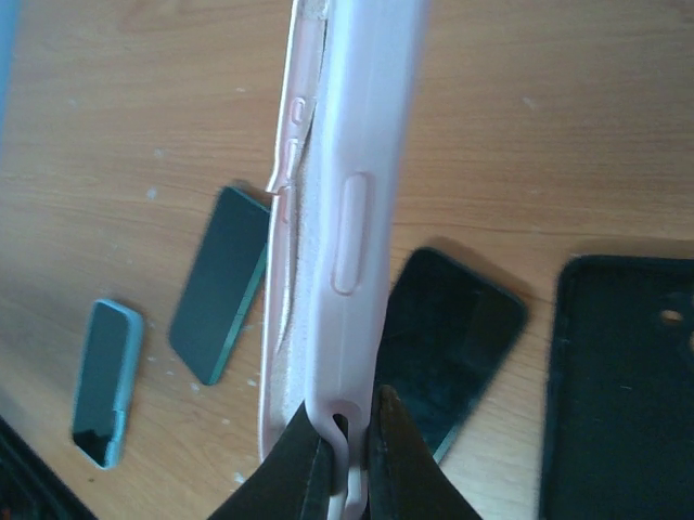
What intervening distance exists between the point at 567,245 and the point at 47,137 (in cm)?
60.8

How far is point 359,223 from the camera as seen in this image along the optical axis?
0.065 metres

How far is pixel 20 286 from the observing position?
54.9cm

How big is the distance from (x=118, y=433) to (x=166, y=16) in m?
0.396

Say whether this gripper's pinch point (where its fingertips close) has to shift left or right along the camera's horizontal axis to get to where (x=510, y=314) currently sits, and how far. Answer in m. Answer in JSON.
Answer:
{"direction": "right", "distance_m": 0.077}

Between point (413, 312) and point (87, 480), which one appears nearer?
point (413, 312)

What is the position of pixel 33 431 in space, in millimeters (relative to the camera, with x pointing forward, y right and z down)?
(501, -374, 207)

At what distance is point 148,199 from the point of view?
39.8 cm

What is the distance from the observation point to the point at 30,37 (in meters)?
0.587

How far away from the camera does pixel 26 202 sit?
1.826ft

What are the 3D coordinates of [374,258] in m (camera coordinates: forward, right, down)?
(0.067, 0.004, 0.000)

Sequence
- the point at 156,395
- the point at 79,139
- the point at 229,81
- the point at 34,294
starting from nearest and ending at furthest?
the point at 229,81
the point at 156,395
the point at 79,139
the point at 34,294

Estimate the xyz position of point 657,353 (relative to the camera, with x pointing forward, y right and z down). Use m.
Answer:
(0.174, 0.129, 0.040)

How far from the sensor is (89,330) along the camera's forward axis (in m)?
0.417

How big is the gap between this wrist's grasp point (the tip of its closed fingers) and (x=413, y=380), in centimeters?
14.3

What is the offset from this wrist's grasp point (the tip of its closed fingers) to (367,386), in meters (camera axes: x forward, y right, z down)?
(-0.024, 0.002, -0.011)

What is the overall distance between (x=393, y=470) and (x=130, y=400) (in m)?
0.403

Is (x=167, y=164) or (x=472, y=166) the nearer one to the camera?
(x=472, y=166)

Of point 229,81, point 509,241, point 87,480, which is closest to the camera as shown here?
point 509,241

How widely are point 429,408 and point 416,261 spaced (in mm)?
79

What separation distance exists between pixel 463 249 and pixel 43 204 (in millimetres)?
537

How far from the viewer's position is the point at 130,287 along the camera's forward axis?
0.404 meters

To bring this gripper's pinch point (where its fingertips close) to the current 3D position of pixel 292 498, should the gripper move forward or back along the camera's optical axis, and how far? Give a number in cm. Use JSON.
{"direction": "back", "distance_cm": 4.1}

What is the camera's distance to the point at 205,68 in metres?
0.363

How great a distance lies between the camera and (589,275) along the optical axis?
18.8cm

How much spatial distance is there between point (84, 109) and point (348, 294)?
1.782 ft

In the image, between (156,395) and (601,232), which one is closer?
(601,232)
